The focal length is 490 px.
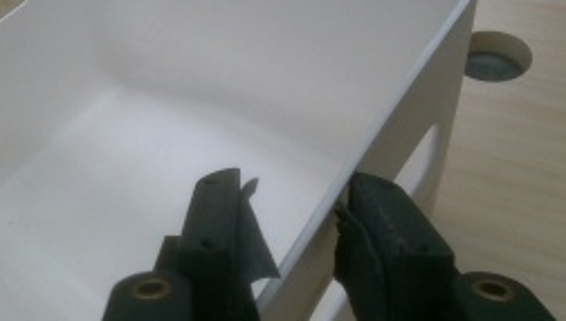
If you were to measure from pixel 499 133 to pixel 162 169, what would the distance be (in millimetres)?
195

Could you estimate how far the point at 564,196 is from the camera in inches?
10.18

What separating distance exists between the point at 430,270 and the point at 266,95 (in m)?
0.221

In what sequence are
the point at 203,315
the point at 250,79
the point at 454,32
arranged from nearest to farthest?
the point at 203,315 → the point at 454,32 → the point at 250,79

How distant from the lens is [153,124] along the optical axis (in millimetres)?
303

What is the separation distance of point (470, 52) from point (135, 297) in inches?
13.00

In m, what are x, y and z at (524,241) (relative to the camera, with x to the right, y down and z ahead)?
(0.118, 0.040, 0.247)

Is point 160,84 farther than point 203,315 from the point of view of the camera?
Yes

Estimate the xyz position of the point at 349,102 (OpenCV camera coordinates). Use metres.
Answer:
(0.033, -0.029, 0.251)

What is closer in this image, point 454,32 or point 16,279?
point 454,32

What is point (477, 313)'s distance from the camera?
64mm

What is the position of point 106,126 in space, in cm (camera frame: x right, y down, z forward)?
(-11.2, -2.1, 30.5)

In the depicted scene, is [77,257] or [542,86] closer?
[77,257]

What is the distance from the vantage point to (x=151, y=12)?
0.296 m

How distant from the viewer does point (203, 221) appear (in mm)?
80

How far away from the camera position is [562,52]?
318 mm

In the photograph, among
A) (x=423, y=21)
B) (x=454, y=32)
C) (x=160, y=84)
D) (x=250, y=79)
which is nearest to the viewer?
(x=454, y=32)

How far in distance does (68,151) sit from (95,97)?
4.1 cm

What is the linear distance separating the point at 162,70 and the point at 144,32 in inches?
1.01

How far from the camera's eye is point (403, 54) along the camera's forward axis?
0.717ft

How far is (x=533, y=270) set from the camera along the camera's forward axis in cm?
23.7

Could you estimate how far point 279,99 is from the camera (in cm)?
27.9

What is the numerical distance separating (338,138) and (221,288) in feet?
0.658
